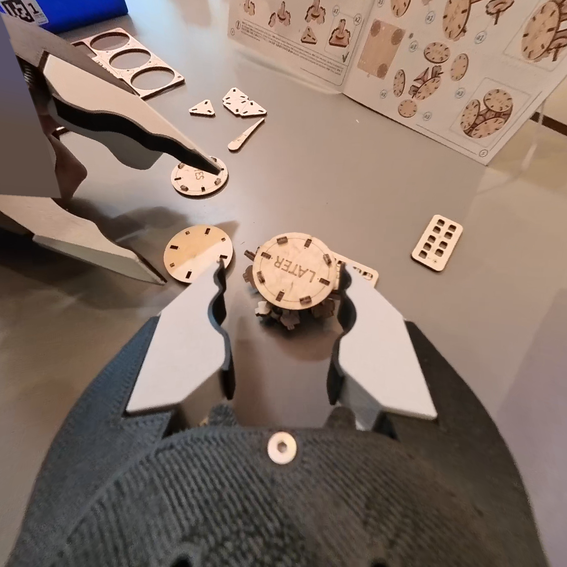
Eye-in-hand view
What's the range from the camera to the spot at pixel <521, 364>? Roughly is fine.
16 centimeters
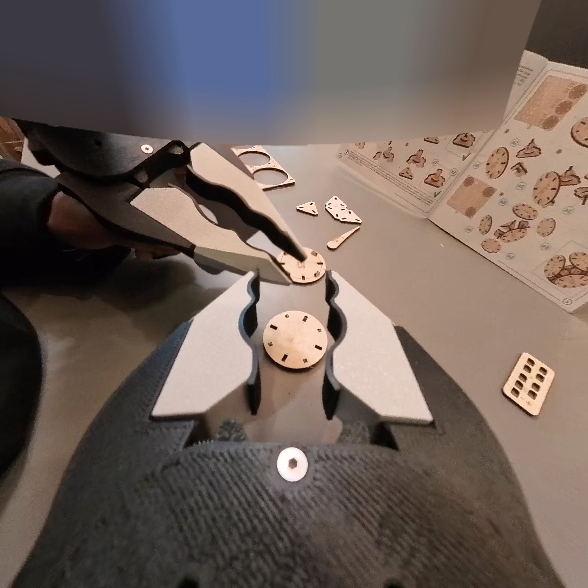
What's the range from the camera to the spot at pixel <96, 512>? Roughly is fine.
5 centimeters
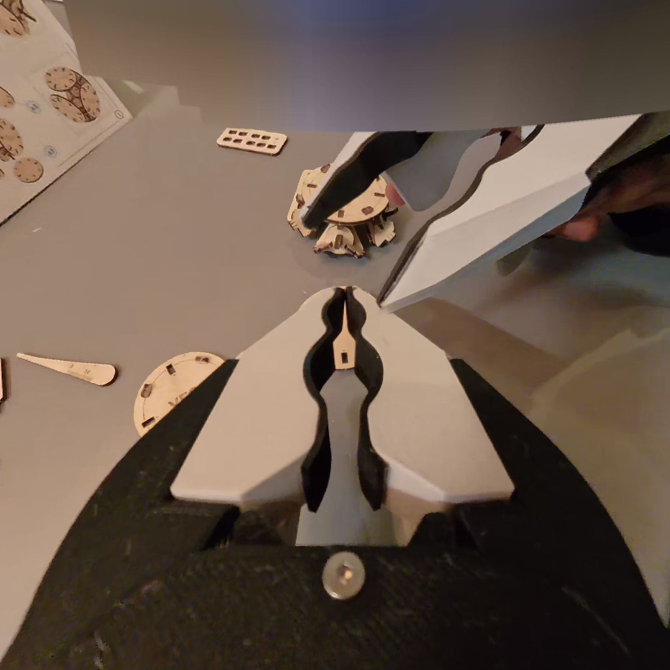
What's the range from the camera to the spot at pixel <429, 163>? Roughly is fine.
15 centimeters
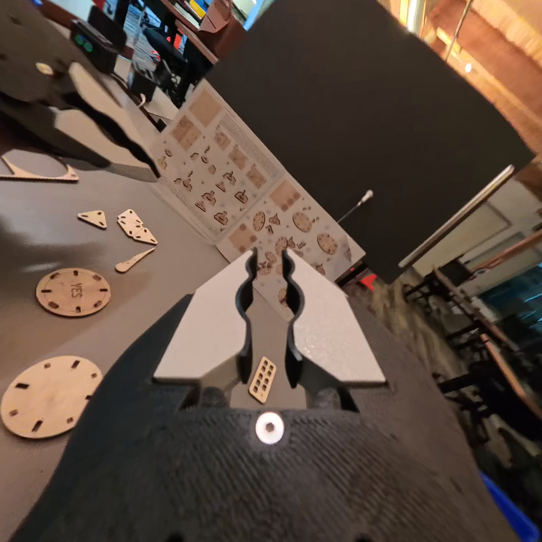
What's the range from the camera to the spot at pixel <541, 191>? Roughly is fine.
472 centimeters
